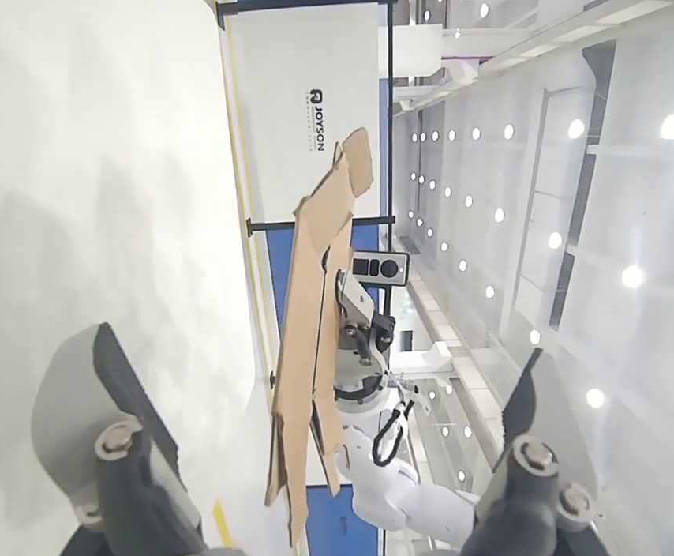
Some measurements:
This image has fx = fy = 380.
The depth of the white board at (x=293, y=51) is 2.74 m.
The depth of the spot at pixel (x=529, y=100) is 5.40 m.
The depth of the spot at pixel (x=229, y=516) is 2.17 m.
The depth of the spot at pixel (x=24, y=339) is 0.19 m.
The depth of the spot at pixel (x=69, y=252) is 0.23 m.
The depth of the spot at pixel (x=35, y=385) is 0.19 m.
Checking the spot at pixel (x=555, y=257) against the spot at pixel (x=263, y=353), the farther from the camera turns out to be the spot at pixel (x=555, y=257).
